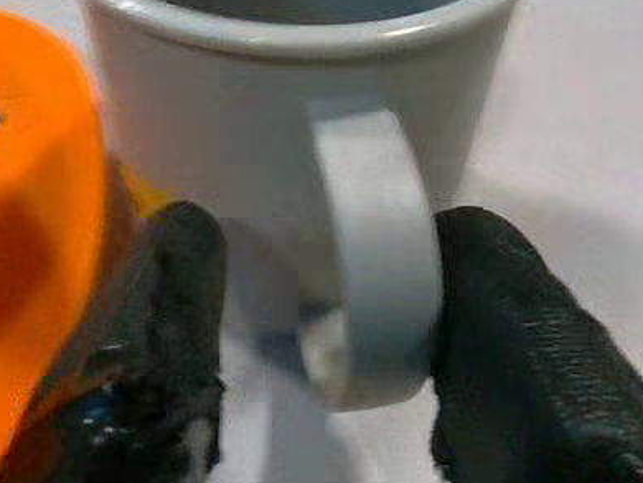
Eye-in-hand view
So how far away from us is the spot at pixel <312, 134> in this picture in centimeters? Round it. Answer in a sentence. The spot at pixel <312, 134> has a depth from the camera of 10 centimeters.
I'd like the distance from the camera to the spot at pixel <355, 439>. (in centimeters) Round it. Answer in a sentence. The distance from the camera to the spot at pixel <355, 439> is 14 centimeters.
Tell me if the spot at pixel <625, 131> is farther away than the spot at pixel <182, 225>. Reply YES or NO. YES
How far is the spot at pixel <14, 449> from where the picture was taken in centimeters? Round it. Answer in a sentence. The distance between the camera and the spot at pixel <14, 449> comes out to 6 centimeters.
